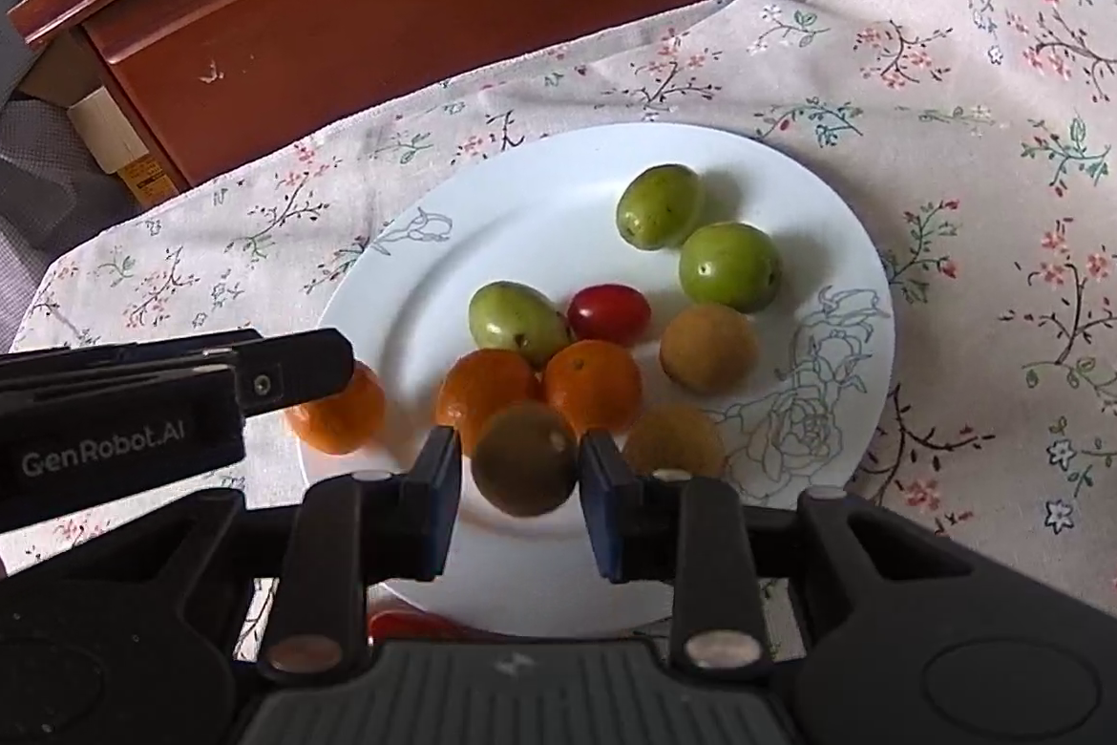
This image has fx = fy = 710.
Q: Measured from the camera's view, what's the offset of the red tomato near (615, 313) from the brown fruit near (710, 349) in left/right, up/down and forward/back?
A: left 2.4 cm, up 0.9 cm and forward 2.8 cm
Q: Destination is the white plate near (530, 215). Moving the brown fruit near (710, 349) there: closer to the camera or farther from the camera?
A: farther
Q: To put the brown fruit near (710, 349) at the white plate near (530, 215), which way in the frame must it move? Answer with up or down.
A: up
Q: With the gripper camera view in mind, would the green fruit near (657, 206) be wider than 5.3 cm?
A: no
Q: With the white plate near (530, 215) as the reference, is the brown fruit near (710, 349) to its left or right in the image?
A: right
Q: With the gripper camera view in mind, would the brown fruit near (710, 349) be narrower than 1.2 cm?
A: no
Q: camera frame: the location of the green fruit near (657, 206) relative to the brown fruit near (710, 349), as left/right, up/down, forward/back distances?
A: left 0.6 cm, up 4.5 cm and forward 4.5 cm
